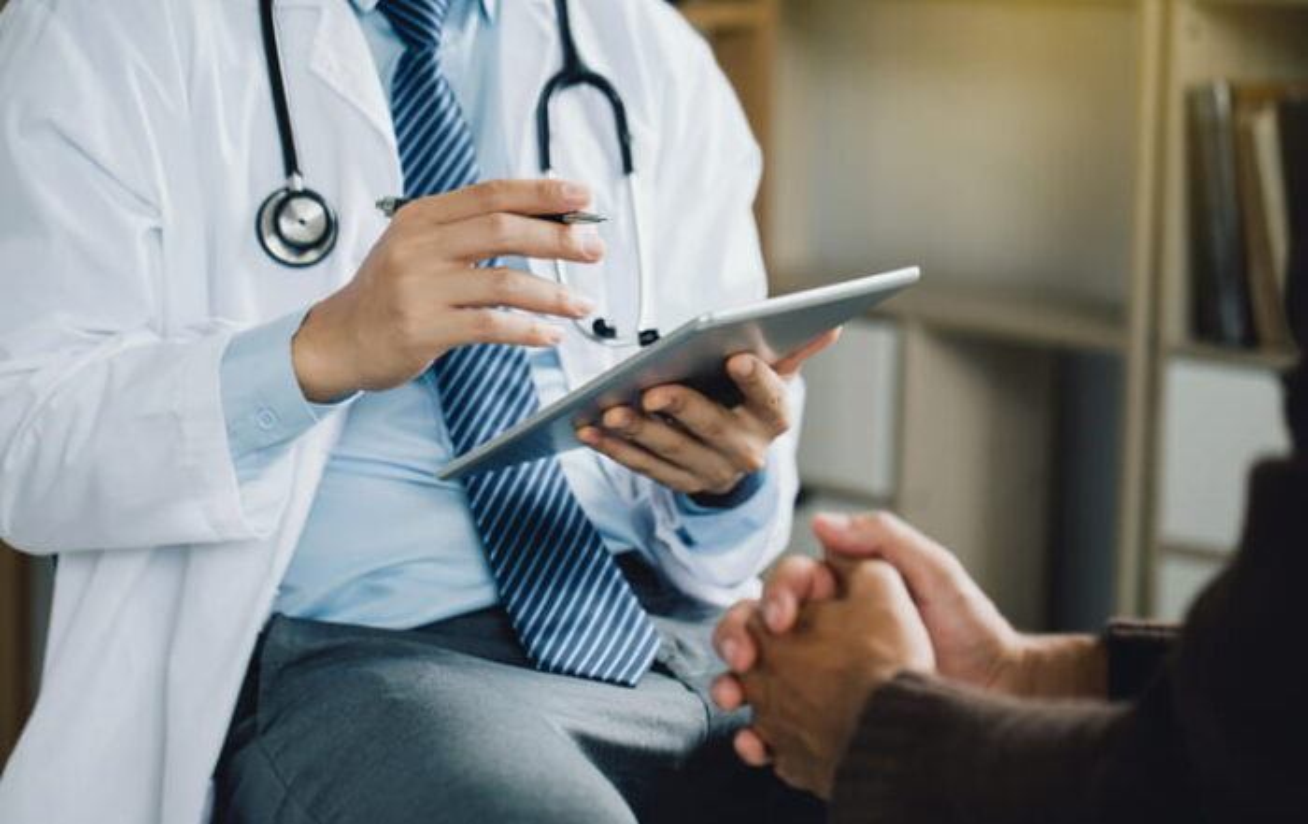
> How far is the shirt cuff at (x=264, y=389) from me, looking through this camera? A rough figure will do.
Roughly 67in.
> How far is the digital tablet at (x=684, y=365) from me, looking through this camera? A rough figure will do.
Roughly 66in.
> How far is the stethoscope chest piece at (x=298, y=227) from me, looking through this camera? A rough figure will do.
Roughly 71in.
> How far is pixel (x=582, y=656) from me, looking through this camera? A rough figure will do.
Roughly 70in.
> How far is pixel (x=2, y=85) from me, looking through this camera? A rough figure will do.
Roughly 69in.
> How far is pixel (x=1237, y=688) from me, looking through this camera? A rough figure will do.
Roughly 54in.
